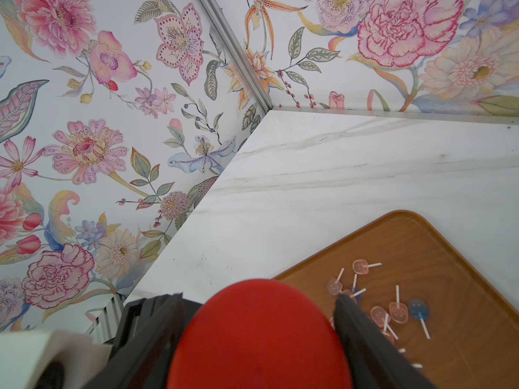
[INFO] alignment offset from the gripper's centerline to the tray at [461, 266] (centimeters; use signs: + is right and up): 25.7, -12.3
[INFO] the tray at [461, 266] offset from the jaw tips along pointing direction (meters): 0.146
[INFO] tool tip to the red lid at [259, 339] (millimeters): 15
